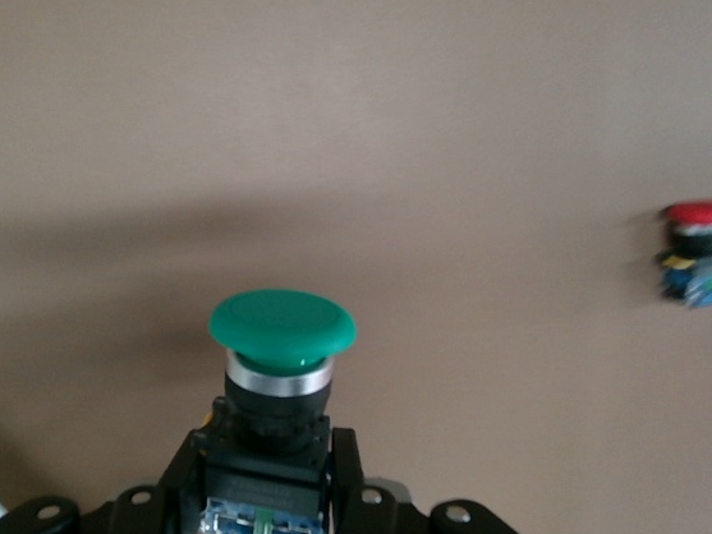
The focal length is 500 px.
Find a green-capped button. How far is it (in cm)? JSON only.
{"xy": [281, 331], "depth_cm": 13.5}
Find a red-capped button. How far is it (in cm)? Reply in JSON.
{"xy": [688, 213], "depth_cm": 36.8}
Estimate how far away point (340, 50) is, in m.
0.333
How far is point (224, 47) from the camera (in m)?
0.324
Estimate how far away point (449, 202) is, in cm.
36.6
